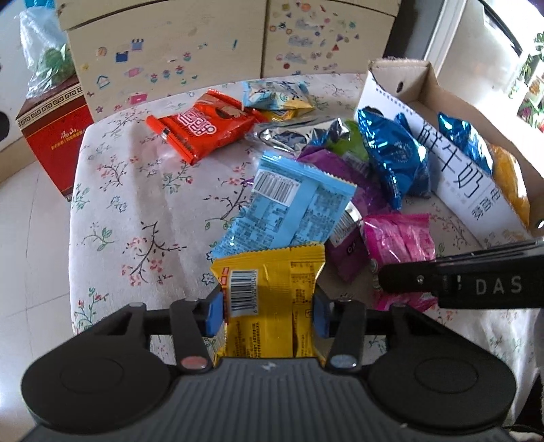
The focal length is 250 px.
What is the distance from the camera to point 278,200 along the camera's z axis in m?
0.16

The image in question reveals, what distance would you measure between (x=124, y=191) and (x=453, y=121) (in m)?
0.36

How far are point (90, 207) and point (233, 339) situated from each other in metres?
0.18

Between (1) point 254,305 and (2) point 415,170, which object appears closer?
(1) point 254,305

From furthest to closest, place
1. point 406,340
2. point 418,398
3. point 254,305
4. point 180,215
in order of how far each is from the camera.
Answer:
1. point 180,215
2. point 254,305
3. point 406,340
4. point 418,398

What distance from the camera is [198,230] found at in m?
0.19

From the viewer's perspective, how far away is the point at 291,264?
5.29 inches

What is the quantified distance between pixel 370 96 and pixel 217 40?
0.701ft

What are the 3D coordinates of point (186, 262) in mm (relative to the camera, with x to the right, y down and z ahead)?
(-59, 25, 175)

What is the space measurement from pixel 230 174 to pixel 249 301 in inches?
5.15

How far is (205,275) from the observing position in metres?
0.17

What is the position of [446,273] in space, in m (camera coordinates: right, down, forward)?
(0.070, 0.018, 0.081)

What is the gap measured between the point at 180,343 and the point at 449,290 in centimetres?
9.8

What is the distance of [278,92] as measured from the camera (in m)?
0.25

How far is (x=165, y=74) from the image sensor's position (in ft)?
0.91

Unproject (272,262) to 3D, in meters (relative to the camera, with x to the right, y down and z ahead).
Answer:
(0.002, 0.018, 0.135)

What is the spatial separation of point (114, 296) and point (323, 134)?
0.700 ft

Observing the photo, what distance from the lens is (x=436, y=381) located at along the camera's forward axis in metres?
0.04

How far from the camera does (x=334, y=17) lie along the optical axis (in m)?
0.29

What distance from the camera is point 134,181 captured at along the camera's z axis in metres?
0.21

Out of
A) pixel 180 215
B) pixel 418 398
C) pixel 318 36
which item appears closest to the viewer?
pixel 418 398

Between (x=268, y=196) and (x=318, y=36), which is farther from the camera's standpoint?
(x=318, y=36)

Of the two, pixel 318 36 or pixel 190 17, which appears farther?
pixel 318 36
